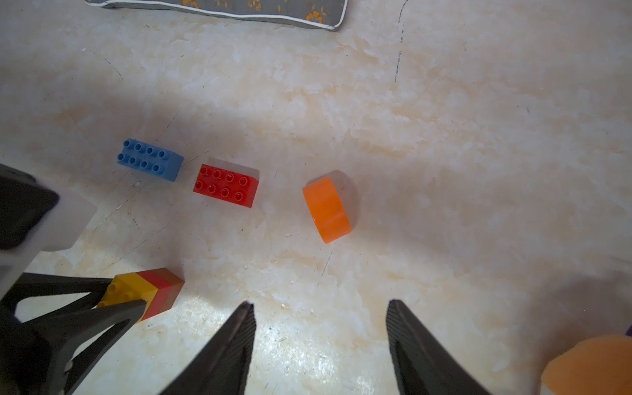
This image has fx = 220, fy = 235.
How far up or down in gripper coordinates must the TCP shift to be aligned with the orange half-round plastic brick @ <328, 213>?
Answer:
down 1.0 in
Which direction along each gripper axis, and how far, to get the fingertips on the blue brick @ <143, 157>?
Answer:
left 8.4 in, then up 0.3 in, then forward 7.6 in
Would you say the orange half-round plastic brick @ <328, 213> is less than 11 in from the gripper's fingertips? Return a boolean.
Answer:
true
